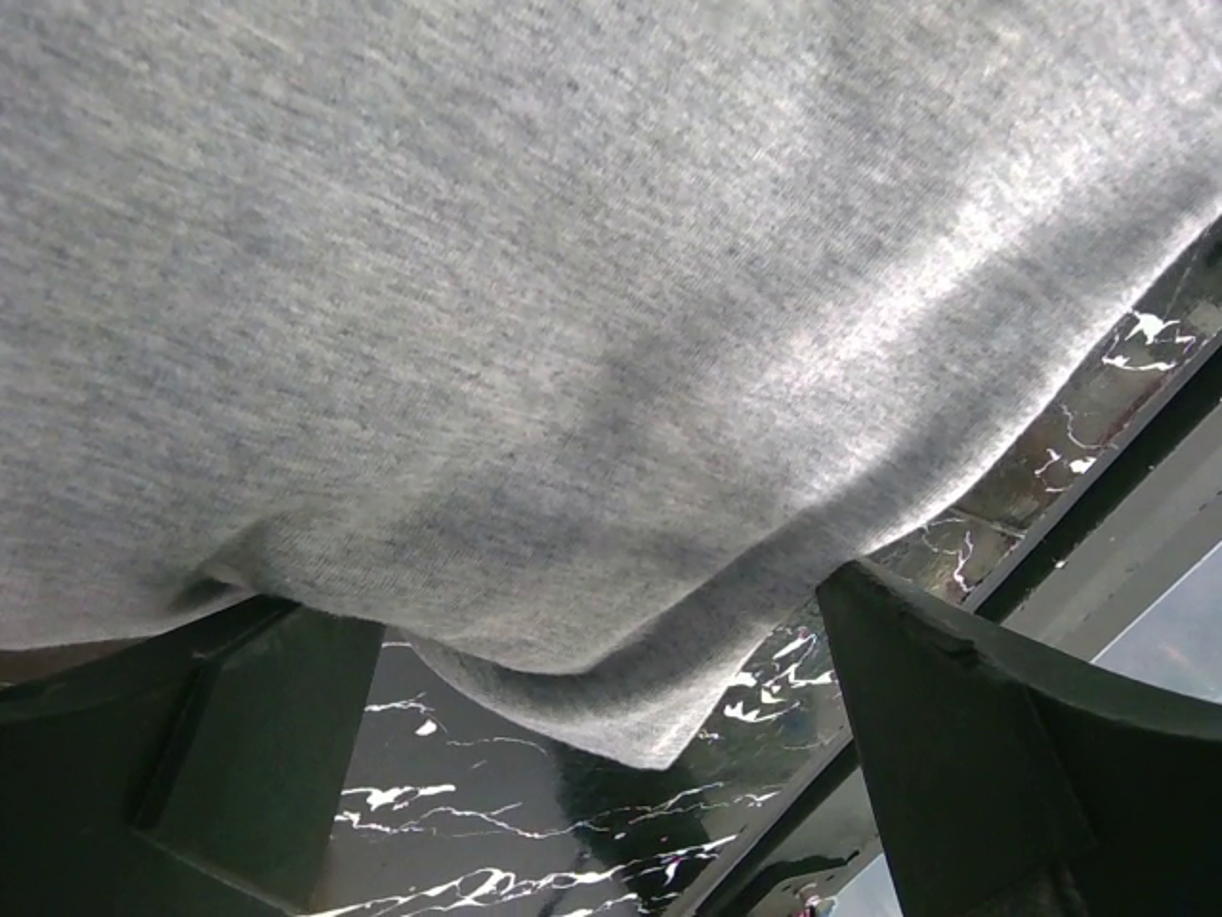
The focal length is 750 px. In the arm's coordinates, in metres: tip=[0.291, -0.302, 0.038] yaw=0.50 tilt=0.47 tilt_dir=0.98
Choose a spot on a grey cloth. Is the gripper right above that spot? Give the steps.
Grey cloth: pixel (527, 335)
Going straight down, the gripper lands at: (604, 561)
Error right in the picture ≈ -0.016 m
Error up in the picture ≈ 0.060 m
Picture right, in the arm's axes = (cos(yaw), sin(yaw)) = (cos(0.50), sin(0.50)) = (0.878, 0.479)
Picture up, in the arm's axes = (-sin(yaw), cos(yaw)) = (-0.479, 0.878)
Move = error right * picture right + error up * picture up = -0.016 * (0.878, 0.479) + 0.060 * (-0.479, 0.878) = (-0.043, 0.045) m
Target = tip + move = (0.291, -0.302) + (-0.043, 0.045) = (0.248, -0.257) m
Length of the move = sqrt((-0.043)^2 + 0.045^2) = 0.062 m
Lined up (within 0.02 m)? 0.062 >= 0.02, so no
